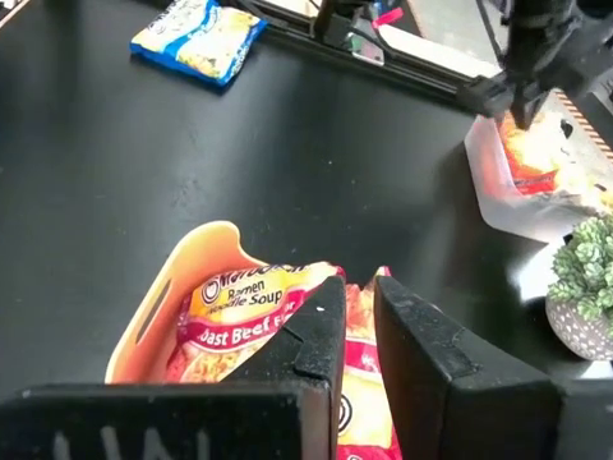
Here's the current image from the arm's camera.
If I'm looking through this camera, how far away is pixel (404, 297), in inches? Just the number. 3.6
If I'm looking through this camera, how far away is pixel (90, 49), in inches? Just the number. 18.0
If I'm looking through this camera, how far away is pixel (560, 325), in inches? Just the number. 15.8
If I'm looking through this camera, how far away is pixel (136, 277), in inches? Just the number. 12.9
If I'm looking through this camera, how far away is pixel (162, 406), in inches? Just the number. 1.4
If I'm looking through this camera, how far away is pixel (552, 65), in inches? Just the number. 16.0
